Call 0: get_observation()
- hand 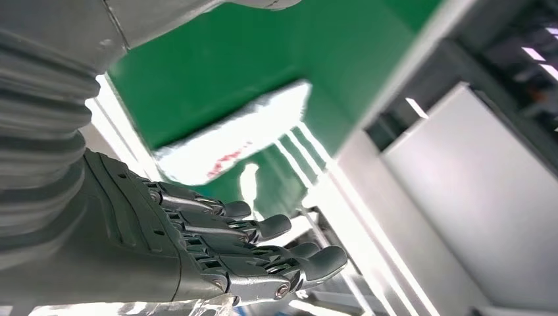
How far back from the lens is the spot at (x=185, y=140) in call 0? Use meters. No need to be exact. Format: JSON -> {"result_m": 0.57}
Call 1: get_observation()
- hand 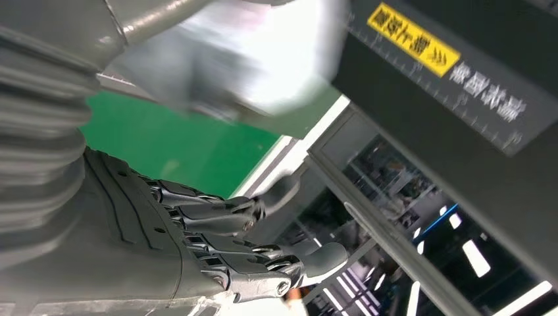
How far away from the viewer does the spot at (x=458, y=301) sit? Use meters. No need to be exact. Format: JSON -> {"result_m": 2.61}
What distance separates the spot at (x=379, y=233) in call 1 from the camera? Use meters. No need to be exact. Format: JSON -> {"result_m": 3.00}
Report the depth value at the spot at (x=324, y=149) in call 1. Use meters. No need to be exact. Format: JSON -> {"result_m": 3.32}
